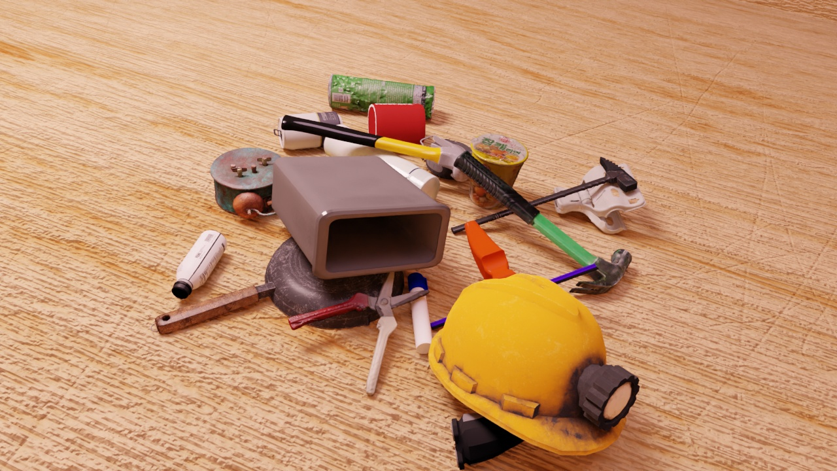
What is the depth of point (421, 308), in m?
0.820
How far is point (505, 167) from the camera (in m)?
0.998
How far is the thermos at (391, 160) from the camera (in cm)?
106.5
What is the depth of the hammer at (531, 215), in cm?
95.3
